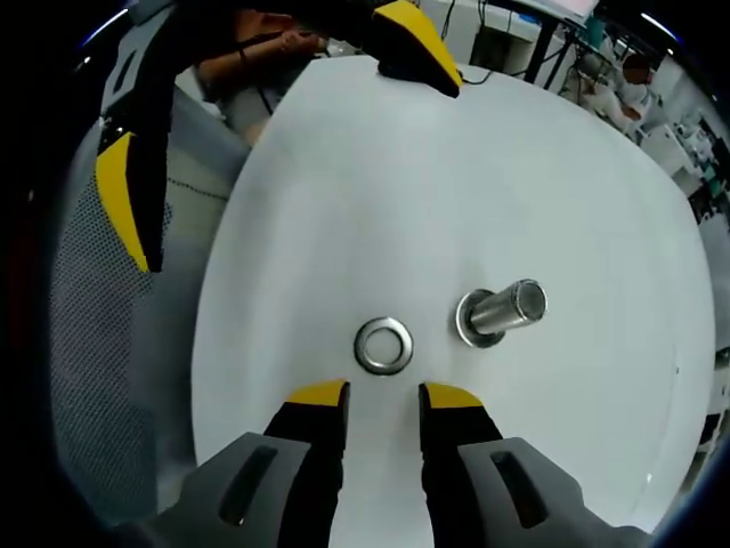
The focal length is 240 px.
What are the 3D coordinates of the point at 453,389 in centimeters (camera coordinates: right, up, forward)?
(3.4, -4.7, 9.2)

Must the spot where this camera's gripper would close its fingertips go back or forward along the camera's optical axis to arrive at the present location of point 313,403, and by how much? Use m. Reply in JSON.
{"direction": "back", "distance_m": 0.044}

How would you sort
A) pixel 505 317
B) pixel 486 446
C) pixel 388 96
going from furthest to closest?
pixel 388 96
pixel 505 317
pixel 486 446

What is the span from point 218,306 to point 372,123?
213 millimetres

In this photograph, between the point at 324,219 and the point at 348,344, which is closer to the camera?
the point at 348,344

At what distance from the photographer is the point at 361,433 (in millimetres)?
127

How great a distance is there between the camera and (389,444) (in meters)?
0.124

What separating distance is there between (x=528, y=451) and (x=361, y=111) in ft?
0.936

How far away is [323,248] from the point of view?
16.4 cm

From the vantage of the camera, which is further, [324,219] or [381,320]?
[324,219]

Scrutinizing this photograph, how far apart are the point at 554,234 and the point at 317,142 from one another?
0.228 metres

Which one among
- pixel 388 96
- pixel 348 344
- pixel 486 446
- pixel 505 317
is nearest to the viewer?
pixel 486 446

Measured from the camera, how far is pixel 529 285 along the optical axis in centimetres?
8.4

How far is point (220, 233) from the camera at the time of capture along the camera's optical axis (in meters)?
0.173

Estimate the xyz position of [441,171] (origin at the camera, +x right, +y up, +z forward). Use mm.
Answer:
(56, 88, 181)

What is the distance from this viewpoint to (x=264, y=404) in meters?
0.133

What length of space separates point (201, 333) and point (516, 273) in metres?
0.240

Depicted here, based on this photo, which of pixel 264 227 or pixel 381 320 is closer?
pixel 381 320

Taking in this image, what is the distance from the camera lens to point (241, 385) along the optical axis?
137mm

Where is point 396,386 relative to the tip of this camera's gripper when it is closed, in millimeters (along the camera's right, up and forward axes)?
(9, -3, 10)

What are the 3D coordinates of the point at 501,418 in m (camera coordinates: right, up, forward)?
(0.084, -0.092, 0.124)

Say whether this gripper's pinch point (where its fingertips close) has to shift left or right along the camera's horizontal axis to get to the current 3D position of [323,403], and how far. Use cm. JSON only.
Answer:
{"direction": "left", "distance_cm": 2.3}

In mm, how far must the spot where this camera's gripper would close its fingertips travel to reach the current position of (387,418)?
23

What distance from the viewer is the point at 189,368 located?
0.144 metres

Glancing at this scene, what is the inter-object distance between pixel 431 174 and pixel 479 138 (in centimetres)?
8.0

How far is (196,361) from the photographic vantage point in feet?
0.468

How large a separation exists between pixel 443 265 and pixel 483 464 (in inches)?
5.00
